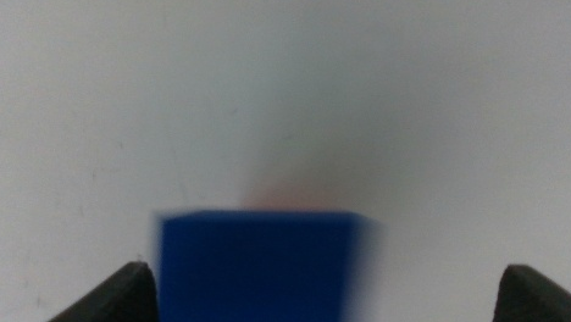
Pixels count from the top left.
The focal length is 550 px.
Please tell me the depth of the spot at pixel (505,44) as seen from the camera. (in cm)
About 28.2 centimeters.
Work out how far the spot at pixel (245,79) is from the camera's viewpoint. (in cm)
About 27.7 centimeters.
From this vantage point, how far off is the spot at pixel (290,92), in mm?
About 278 millimeters.
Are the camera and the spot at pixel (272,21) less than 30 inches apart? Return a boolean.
True
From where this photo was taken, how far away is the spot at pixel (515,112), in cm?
About 28.0 centimeters.
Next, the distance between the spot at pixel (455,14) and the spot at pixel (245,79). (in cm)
About 11.2 centimeters.
